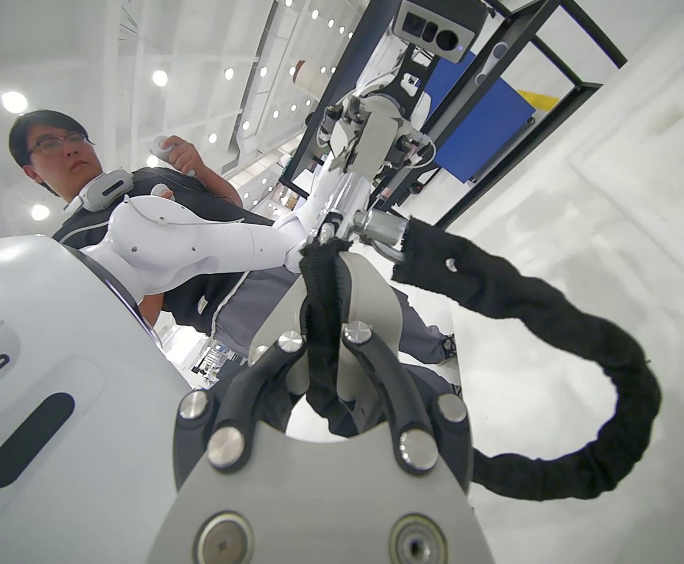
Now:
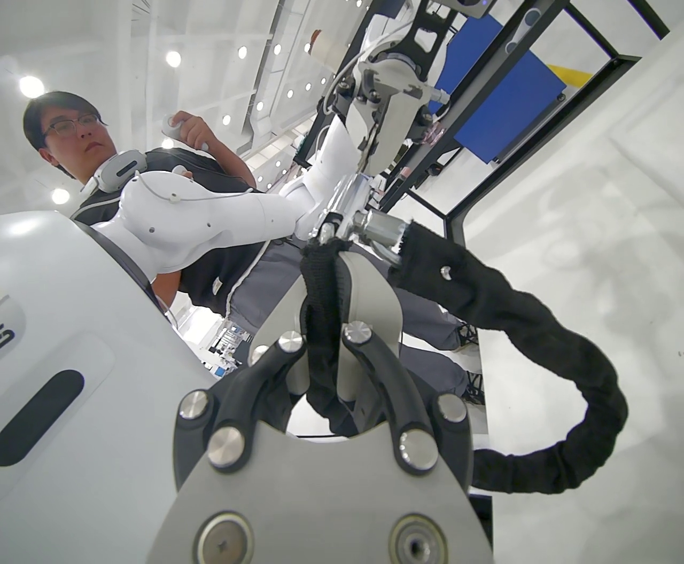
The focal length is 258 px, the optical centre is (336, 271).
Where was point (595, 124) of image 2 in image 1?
[558, 150]
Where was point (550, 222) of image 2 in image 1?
[519, 241]
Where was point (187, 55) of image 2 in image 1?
[174, 75]
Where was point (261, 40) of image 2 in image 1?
[247, 62]
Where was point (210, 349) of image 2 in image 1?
[193, 369]
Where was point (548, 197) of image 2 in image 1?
[516, 217]
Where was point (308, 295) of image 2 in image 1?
on the gripper
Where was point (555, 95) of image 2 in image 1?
[525, 119]
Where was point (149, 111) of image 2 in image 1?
[134, 129]
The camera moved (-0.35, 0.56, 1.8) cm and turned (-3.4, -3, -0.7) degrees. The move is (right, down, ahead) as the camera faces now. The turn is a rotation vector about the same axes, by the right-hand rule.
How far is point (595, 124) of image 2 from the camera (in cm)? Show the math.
Match in image 1: (558, 150)
Lens distortion: too large to triangulate
Depth: about 41.5 cm
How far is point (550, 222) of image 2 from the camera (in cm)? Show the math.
Match in image 1: (519, 241)
Lens distortion: too large to triangulate
Depth: about 40.7 cm
